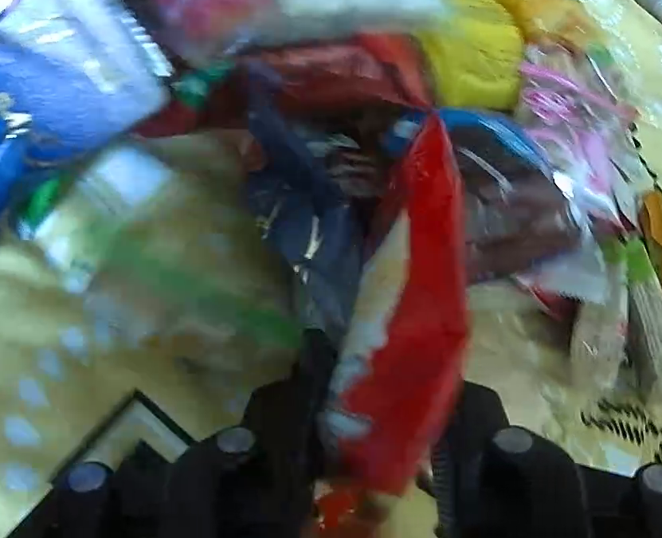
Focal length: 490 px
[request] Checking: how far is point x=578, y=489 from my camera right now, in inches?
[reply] Around 2.5 inches.
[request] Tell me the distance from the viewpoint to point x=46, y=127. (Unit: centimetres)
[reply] Approximately 11.0 centimetres.
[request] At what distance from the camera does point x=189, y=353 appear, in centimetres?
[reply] Estimated at 13.5 centimetres.
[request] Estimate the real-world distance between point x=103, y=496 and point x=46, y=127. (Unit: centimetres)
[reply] Roughly 9.3 centimetres.
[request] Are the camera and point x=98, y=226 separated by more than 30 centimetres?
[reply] no
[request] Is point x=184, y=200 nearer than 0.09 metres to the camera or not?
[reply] no
